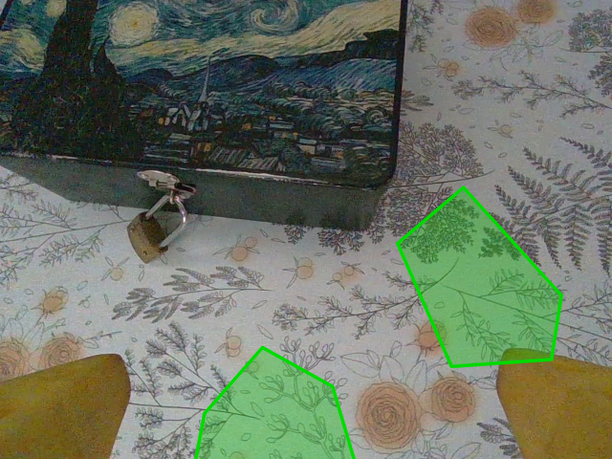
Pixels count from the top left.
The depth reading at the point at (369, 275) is 0.254m.
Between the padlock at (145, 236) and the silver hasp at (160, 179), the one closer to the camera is the silver hasp.
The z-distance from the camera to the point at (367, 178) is 0.182m.
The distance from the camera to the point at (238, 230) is 0.269m.
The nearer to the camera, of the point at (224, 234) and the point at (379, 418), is the point at (379, 418).
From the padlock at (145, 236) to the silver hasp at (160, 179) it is 0.060m.
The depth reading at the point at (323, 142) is 0.188m.
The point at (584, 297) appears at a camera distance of 0.241m.
